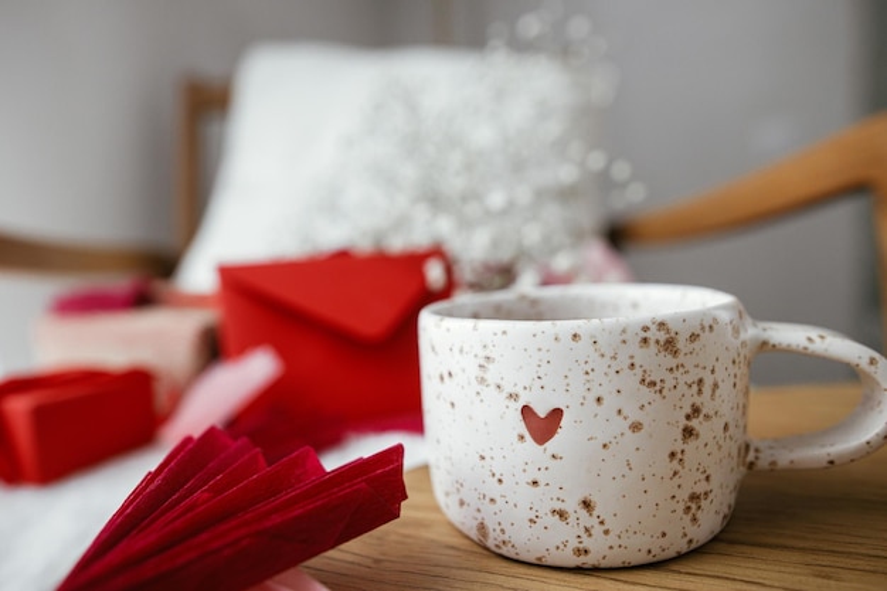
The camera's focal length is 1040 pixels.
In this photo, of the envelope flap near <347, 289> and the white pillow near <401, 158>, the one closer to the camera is the envelope flap.
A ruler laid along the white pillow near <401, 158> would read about 38.6 cm.
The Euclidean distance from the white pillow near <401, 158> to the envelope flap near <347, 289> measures 23.7 cm.
